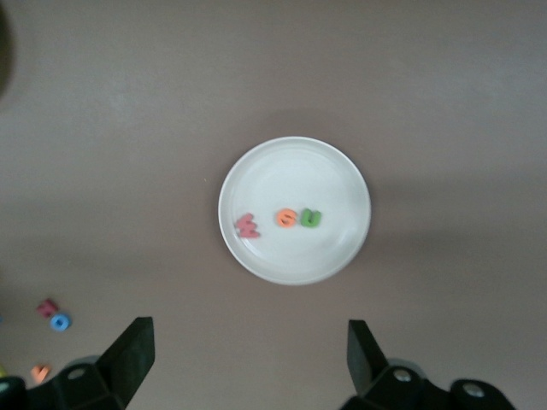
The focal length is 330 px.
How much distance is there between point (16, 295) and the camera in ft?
1.63

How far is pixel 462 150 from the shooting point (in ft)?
1.44

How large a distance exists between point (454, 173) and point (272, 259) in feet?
0.90

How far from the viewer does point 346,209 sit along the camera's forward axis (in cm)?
44.8

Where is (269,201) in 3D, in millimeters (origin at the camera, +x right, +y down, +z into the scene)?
(-8, -7, 450)

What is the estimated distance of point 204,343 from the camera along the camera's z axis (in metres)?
0.51

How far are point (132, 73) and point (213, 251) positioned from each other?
261 mm

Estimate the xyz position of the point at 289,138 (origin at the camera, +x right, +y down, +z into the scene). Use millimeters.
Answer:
(17, -85, 415)

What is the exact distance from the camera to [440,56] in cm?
41.4

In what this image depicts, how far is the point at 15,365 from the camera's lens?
1.714ft

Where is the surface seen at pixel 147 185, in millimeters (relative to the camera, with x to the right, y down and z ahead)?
(-177, -28, 456)

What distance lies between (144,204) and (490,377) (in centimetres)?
58.1

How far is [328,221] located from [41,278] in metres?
0.43

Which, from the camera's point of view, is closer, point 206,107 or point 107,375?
point 107,375

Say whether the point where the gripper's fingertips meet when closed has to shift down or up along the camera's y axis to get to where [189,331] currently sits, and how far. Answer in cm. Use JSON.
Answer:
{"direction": "down", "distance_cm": 13.2}

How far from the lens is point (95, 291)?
1.613 ft

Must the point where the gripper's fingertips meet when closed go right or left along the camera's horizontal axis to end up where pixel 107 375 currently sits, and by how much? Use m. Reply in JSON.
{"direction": "left", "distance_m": 0.047}

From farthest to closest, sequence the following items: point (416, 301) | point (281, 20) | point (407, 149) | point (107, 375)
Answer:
point (416, 301) → point (407, 149) → point (281, 20) → point (107, 375)

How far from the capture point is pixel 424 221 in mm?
458

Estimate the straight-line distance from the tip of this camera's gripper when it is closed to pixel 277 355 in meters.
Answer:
0.39

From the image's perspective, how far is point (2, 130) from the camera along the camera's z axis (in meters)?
0.45

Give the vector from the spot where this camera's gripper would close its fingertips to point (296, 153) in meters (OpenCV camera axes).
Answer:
(0.037, -0.129, 0.268)

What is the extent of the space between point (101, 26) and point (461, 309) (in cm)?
62.9

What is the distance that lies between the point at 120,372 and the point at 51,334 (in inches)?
20.08

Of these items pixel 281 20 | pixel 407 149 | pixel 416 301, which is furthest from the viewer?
pixel 416 301

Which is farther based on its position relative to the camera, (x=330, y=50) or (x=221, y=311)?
(x=221, y=311)

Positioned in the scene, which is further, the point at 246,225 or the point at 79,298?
the point at 79,298
